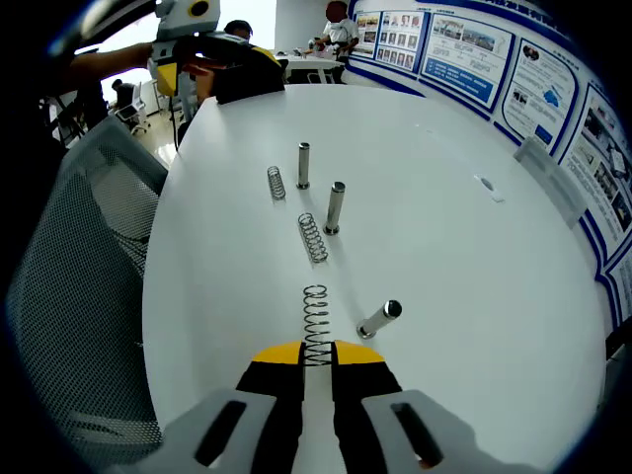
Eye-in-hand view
### Depth check: which is nearer the camera, the spot at 482,345 or the spot at 192,369? Reply in plain English.
The closer one is the spot at 192,369.

### Report the depth value at the spot at 218,270. In centimeters, please. Reply in plain English.
I'd say 18.0 cm.

### What is the Euclidean distance between the spot at 445,326 and the spot at 218,270? In centimeters, please. Reply in plain English.
Roughly 22.4 cm in a straight line.

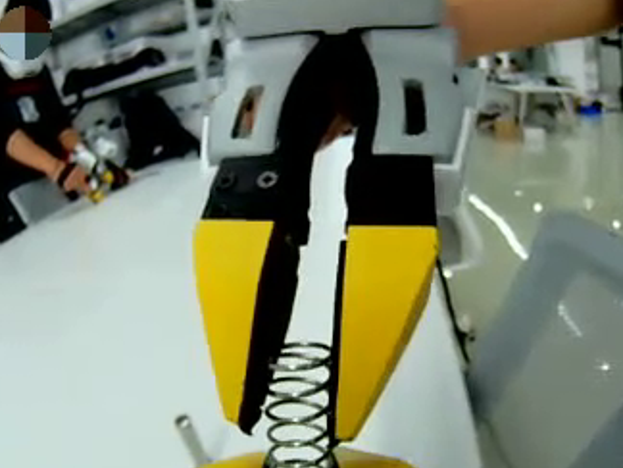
### Depth check: which is nearer the camera, the spot at 595,103 or the spot at 106,232? Reply in plain English.
The closer one is the spot at 106,232.

### Report the depth value at the spot at 337,4. In centimeters, please. Reply in plain English.
I'd say 12.3 cm.

### What is the Euclidean distance between the spot at 575,226 and the spot at 91,104? In centimeters, please. Reply in plain English.
Roughly 297.9 cm in a straight line.

